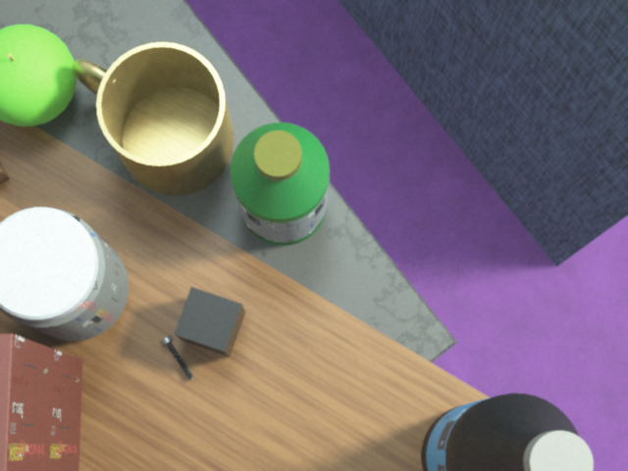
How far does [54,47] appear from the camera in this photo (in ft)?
2.73

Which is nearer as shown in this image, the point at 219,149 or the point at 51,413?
the point at 51,413

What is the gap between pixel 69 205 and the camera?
870 mm

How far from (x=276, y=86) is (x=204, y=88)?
0.92 metres

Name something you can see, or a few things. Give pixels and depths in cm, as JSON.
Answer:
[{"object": "bolt", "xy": [177, 356], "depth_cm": 84.3}, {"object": "mug", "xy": [163, 116], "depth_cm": 87.9}]

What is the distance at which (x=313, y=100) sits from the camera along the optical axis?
69.73 inches

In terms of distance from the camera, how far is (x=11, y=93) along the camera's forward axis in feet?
2.69

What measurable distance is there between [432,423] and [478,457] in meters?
0.21

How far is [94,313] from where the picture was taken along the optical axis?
77.6 centimetres

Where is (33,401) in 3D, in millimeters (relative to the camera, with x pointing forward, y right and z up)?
(698, -171, -101)

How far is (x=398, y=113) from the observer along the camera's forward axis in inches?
69.60

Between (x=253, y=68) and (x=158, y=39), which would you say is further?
(x=253, y=68)

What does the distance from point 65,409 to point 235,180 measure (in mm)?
198

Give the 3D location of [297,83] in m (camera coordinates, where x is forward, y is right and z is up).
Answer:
(1.776, -0.025, 0.235)

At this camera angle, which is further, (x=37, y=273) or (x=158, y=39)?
(x=158, y=39)

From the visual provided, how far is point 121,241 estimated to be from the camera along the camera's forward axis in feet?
2.84

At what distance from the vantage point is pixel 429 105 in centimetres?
174.8

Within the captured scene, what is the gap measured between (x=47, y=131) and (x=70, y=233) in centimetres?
17.0
